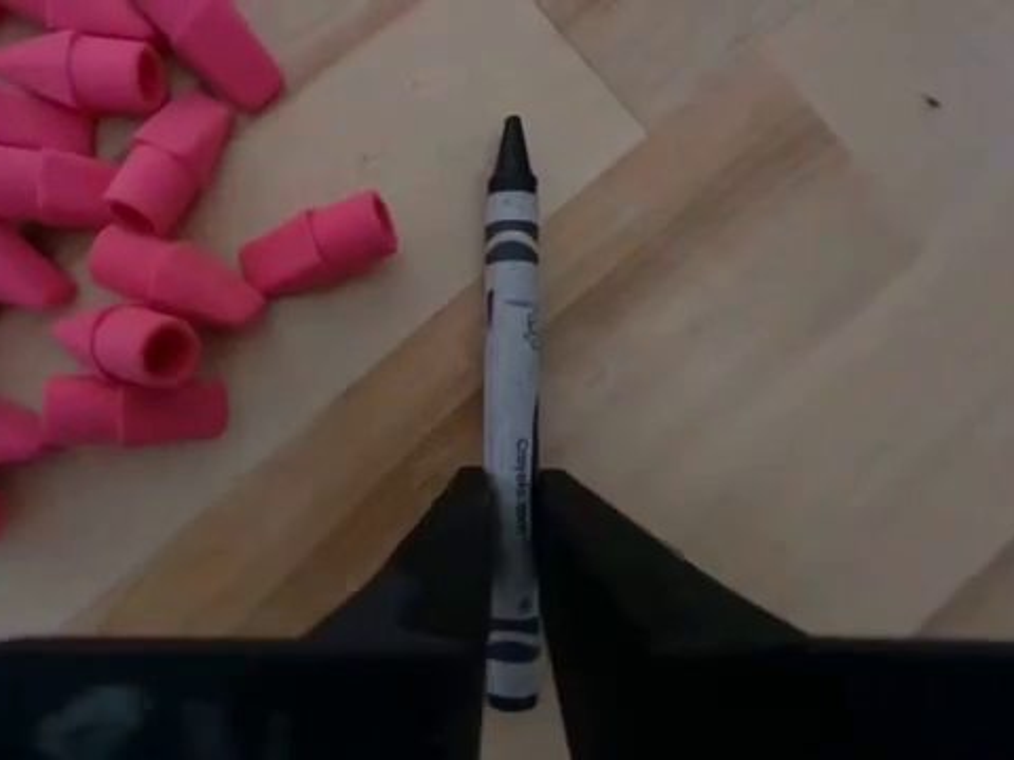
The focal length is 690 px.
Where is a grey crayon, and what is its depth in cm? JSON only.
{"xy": [512, 207], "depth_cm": 9.6}
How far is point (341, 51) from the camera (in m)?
0.098
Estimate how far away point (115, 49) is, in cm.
8.8
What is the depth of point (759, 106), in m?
0.101
